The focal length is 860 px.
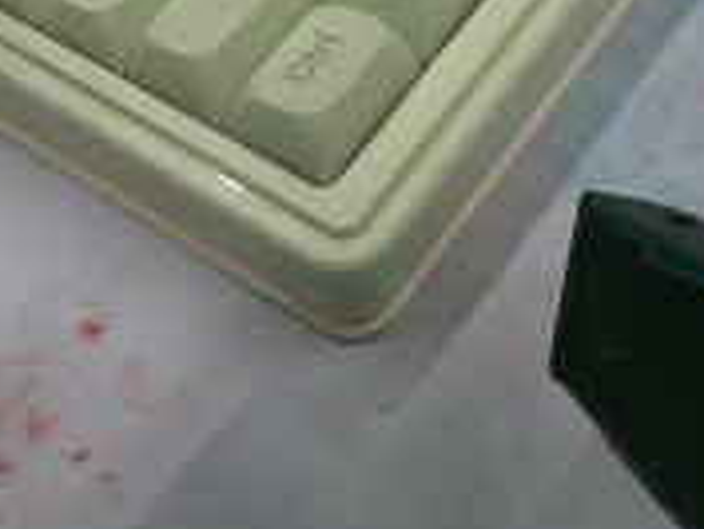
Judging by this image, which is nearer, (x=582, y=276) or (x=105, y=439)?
(x=582, y=276)

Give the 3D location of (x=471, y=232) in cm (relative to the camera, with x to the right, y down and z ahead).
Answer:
(1.7, -0.5, 13.4)

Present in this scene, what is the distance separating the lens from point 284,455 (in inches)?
4.75

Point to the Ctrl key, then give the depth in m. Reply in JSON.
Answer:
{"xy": [320, 69], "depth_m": 0.115}

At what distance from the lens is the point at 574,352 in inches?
4.22

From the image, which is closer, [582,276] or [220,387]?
[582,276]

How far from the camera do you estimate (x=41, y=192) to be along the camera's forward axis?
0.147 metres

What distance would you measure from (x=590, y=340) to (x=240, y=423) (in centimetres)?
5.0

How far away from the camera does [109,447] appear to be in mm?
123

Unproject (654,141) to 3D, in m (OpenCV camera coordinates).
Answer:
(0.044, -0.018, 0.138)

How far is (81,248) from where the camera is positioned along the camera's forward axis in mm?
140

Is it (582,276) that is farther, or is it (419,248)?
(419,248)

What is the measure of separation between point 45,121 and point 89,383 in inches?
1.70

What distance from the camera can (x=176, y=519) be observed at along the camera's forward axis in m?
0.118

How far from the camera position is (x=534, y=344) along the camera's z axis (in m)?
0.125

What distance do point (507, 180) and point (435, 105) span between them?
0.079ft

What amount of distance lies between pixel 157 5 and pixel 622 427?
0.279 ft

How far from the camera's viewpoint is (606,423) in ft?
0.331
